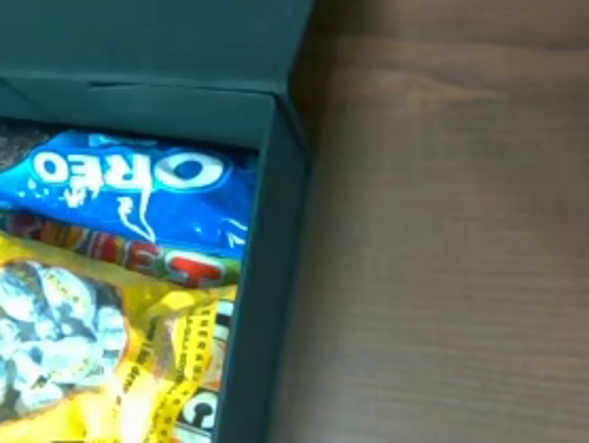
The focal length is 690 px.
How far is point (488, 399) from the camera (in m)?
0.29
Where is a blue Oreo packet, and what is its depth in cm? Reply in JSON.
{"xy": [162, 193], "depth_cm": 29.4}
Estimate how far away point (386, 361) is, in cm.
30.3
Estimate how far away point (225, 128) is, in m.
0.28
